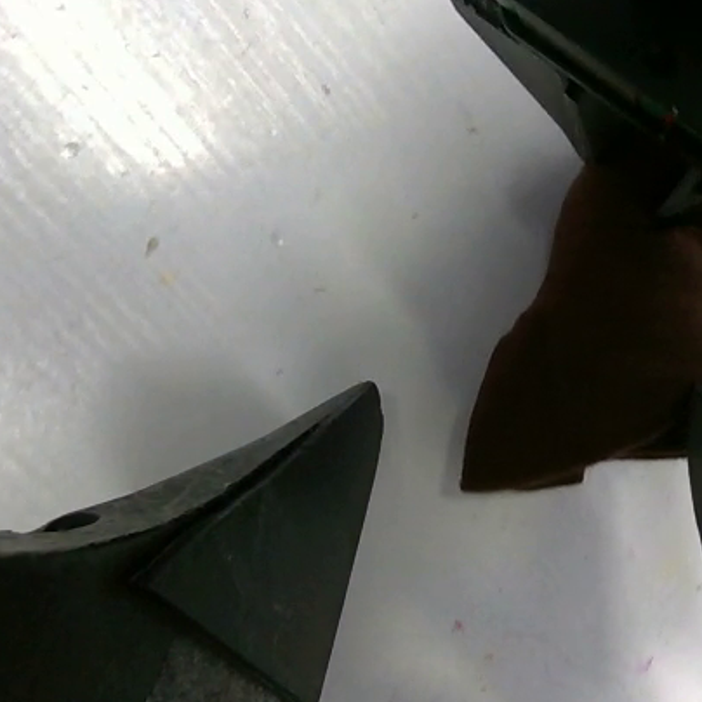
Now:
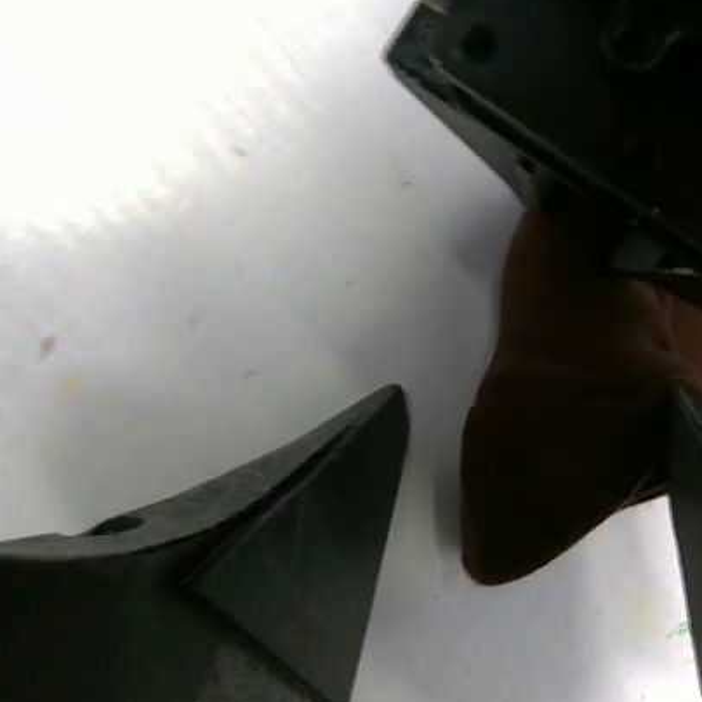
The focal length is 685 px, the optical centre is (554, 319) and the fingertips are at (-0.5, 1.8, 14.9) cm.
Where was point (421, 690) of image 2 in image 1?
[450, 601]
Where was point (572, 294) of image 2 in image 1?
[617, 241]
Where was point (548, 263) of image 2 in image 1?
[597, 211]
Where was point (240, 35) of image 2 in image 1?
out of view
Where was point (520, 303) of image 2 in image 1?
[566, 248]
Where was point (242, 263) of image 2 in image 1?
[321, 189]
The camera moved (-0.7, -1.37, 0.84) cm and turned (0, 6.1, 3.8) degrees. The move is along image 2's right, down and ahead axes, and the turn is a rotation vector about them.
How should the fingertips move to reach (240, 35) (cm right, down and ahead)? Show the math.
Match in image 1: out of view, so can't triangulate
Estimated depth ≈ 14.2 cm
Right of the camera = (x - centre x) · depth / focal length = (240 - 554) · 14.2 / 685 = -6.5 cm
Down from the camera = (y - centre y) · depth / focal length = (35 - 319) · 14.2 / 685 = -5.9 cm
From the fingertips = (right, down, depth) - fingertips = (-6.5, -5.9, 14.2) - (-0.5, 1.8, 14.9) = (-6.0, -7.7, -0.7) cm
Between the fingers? no
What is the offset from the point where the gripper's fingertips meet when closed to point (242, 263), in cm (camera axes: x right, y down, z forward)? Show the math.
Match in image 1: (321, 189)
Lens distortion: small
With the camera's turn undone = (321, 189) rotated by (0, -6.1, -3.8) degrees = (228, 202)
Shift in y = 202 - 263 = -61 px
Pixels from centre = 202 - 319 = -117 px
Depth = (focal length · move down - pixels from centre · move ahead) / shift = (685 · (-1.37) - (-117) · 0.84) / (-61) = (-938.45 - (-98.28)) / (-61) = -840.17 / (-61) = 13.8 cm
Right of the camera = (x - centre x) · depth / focal length = (242 - 554) · 13.8 / 685 = -6.3 cm
Down from the camera = (y - centre y) · depth / focal length = (263 - 319) · 13.8 / 685 = -1.1 cm
From the fingertips = (right, down, depth) - fingertips = (-6.3, -1.1, 13.8) - (-0.5, 1.8, 14.9) = (-5.8, -2.9, -1.1) cm
Between the fingers? no
